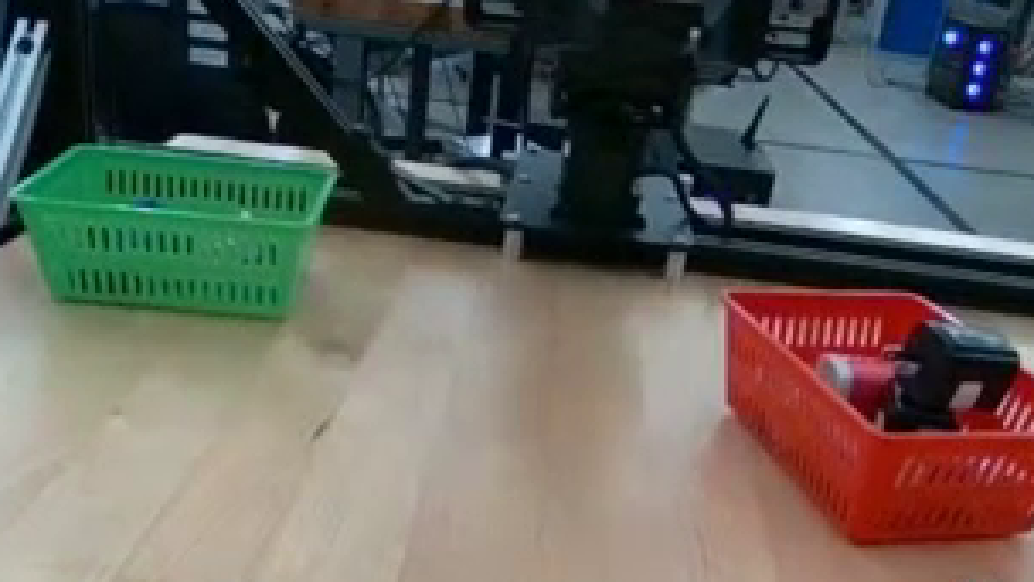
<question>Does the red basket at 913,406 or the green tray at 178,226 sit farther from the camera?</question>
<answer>the green tray</answer>
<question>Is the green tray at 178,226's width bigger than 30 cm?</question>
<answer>no</answer>
